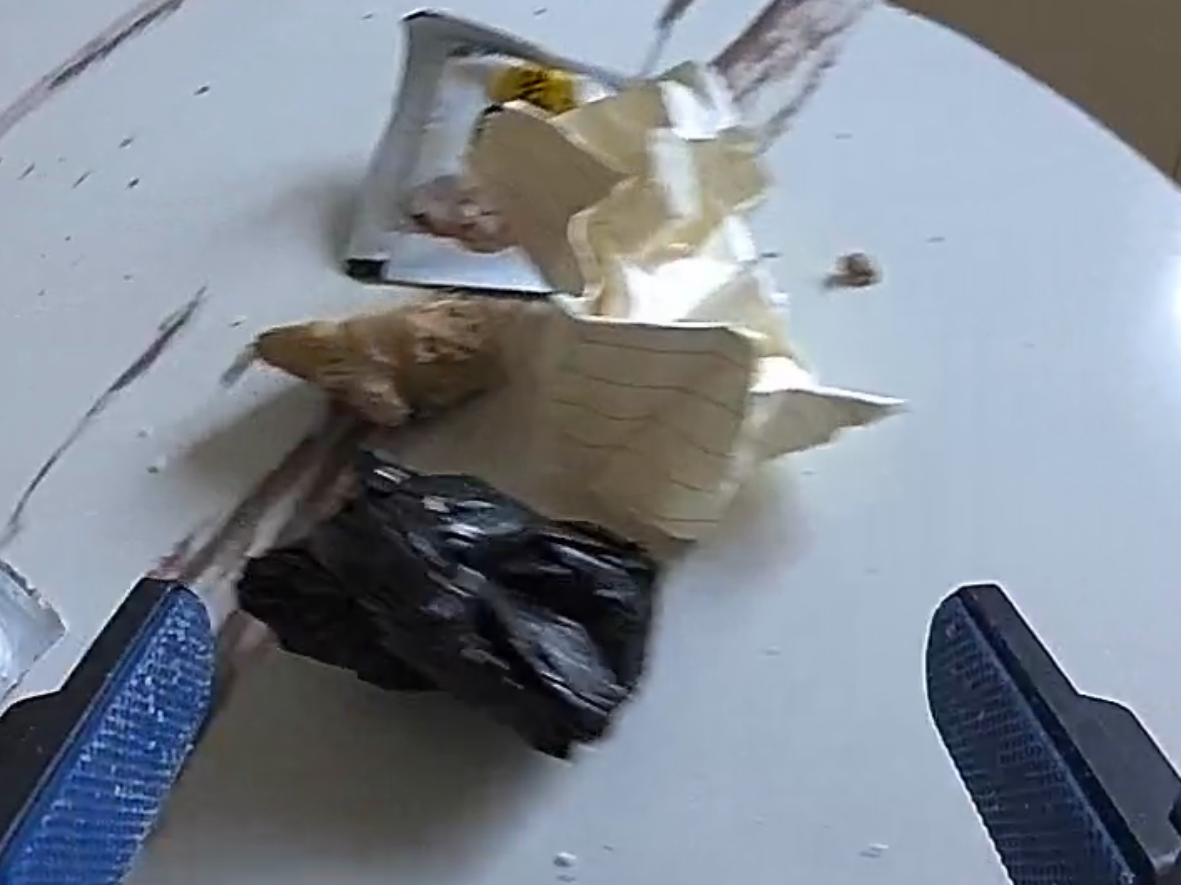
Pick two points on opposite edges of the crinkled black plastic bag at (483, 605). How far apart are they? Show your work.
True span ≈ 5.0 cm
Edge pixels: (308, 536), (642, 668)
Span in pixels = √((642 - 308)² + (668 - 536)²) = 359 px
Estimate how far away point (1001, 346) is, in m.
0.18
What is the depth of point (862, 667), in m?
0.15
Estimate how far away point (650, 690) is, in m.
0.15
